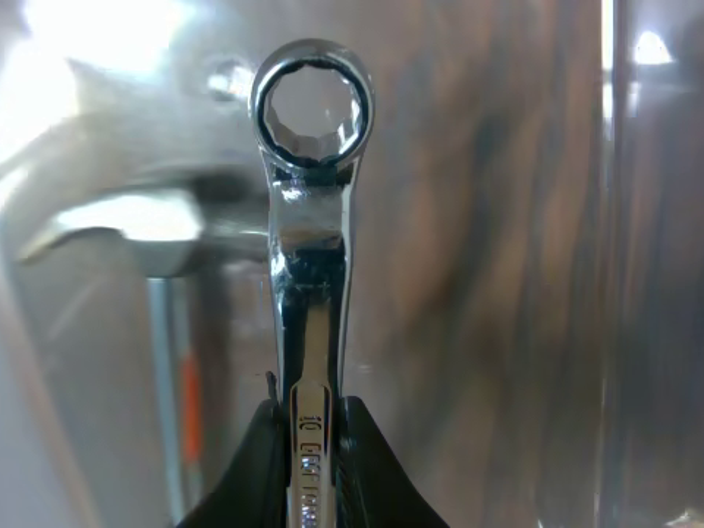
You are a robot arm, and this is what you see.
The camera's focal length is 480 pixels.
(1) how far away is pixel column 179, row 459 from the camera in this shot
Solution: 14.6 cm from the camera.
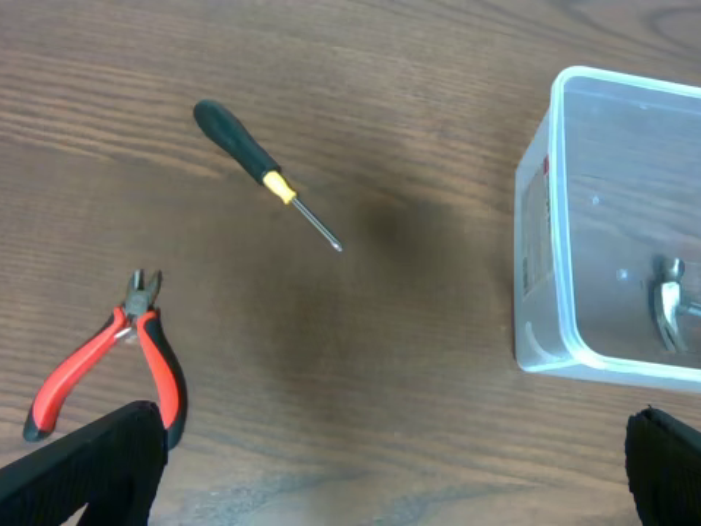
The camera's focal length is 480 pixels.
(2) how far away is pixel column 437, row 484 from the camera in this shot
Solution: 28.0 cm from the camera.
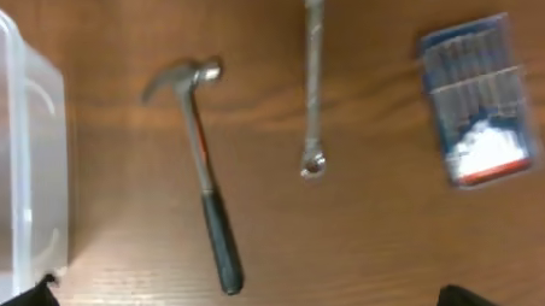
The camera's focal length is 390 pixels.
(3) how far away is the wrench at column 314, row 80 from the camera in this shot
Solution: 33.0 cm from the camera.
